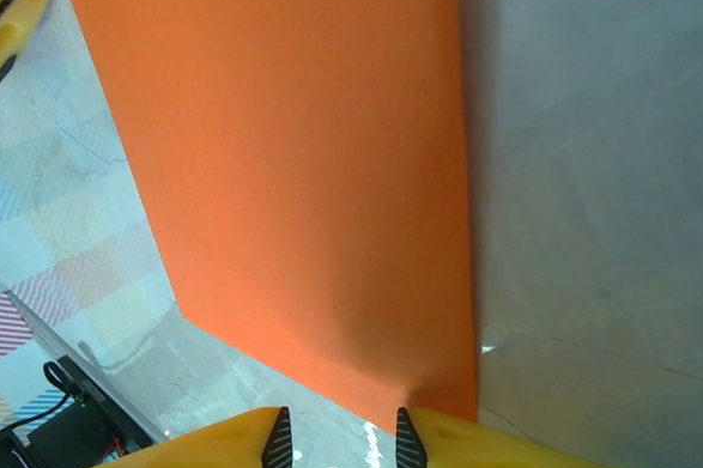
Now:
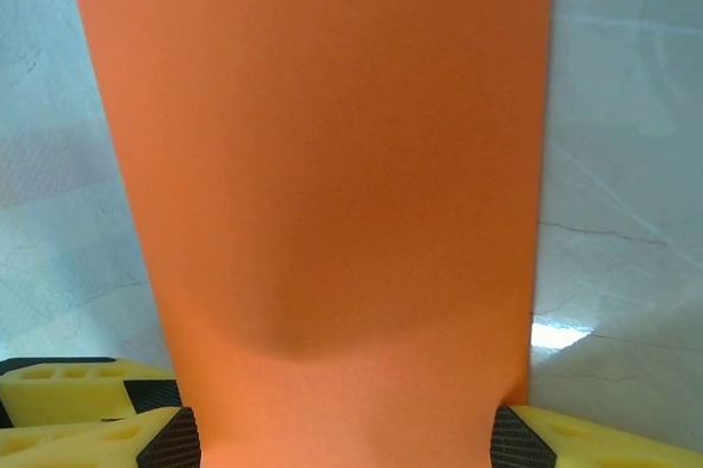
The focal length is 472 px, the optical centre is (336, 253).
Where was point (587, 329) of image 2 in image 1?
moved
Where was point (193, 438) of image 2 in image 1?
on the gripper
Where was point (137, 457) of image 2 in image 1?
on the gripper
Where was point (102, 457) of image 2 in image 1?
on the gripper
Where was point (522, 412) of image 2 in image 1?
on the gripper
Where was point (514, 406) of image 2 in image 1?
on the gripper
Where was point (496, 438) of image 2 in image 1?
on the gripper
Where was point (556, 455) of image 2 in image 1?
on the gripper
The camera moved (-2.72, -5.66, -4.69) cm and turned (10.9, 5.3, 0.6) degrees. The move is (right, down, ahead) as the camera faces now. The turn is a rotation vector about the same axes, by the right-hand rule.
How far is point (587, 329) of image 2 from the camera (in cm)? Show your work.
In image 1: it moved, so can't triangulate
Depth by eye ≈ 7.8 cm
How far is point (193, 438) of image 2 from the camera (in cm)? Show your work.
In image 1: it moves with the camera, so can't triangulate
Depth by eye ≈ 9.2 cm
